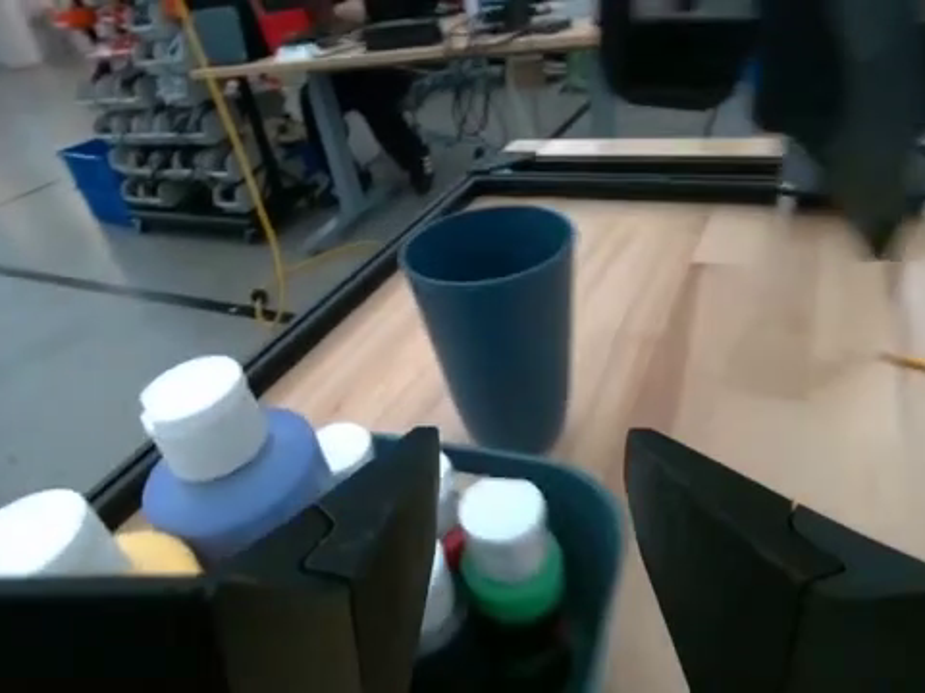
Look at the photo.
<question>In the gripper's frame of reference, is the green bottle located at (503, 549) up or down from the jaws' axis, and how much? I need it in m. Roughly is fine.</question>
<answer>0.07 down</answer>
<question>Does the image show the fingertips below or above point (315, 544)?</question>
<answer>above</answer>
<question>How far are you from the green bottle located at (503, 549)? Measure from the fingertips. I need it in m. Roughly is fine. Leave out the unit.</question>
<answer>0.09</answer>
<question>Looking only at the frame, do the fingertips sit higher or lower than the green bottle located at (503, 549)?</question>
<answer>higher</answer>
